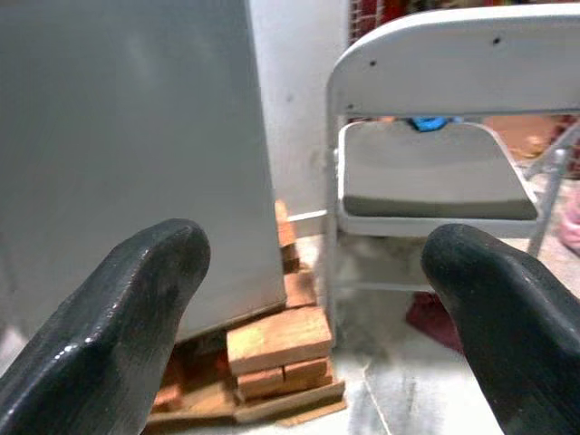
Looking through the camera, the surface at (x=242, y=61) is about 0.478 metres away.
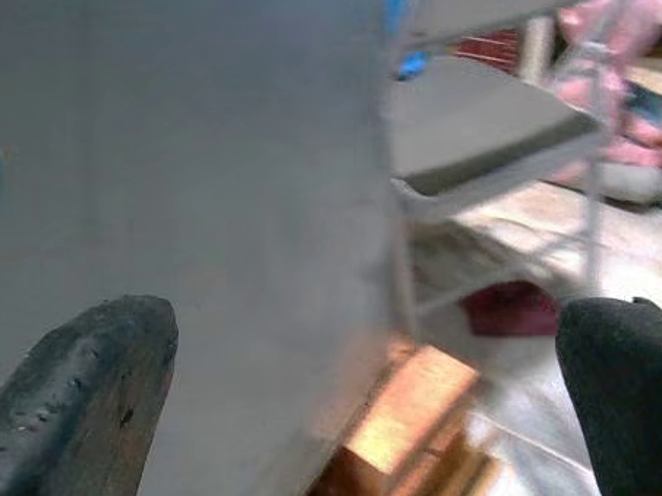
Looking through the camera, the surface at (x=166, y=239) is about 0.369 metres away.
